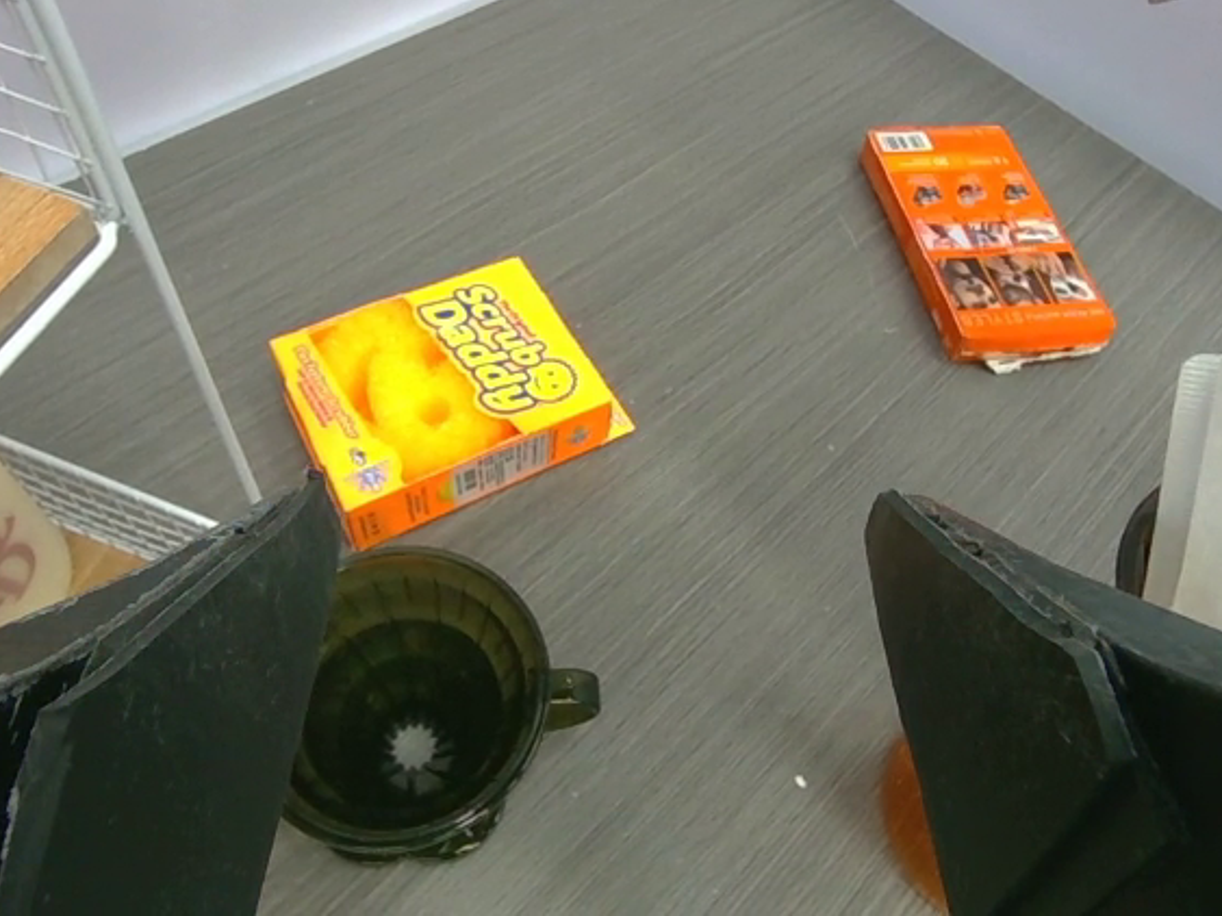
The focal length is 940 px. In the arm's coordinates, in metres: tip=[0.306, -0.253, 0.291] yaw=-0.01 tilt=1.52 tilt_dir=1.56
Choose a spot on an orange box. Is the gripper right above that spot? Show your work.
Orange box: at (446, 389)
Spot straight below the gripper: (544, 867)
Gap right in the picture ≈ -0.058 m
Gap up in the picture ≈ 0.197 m
Picture right, in the arm's axes = (cos(yaw), sin(yaw)) = (cos(-0.01), sin(-0.01)) = (1.000, -0.010)
Picture up, in the arm's axes = (-sin(yaw), cos(yaw)) = (0.010, 1.000)
Move = gap right · picture right + gap up · picture up = -0.058 · (1.000, -0.010) + 0.197 · (0.010, 1.000) = (-0.056, 0.198) m
Target = tip + move = (0.306, -0.253) + (-0.056, 0.198) = (0.250, -0.055) m
Distance to move = √((-0.056)² + 0.198²) = 0.206 m
Lined up (within 0.02 m)? 0.206 ≥ 0.02, so no
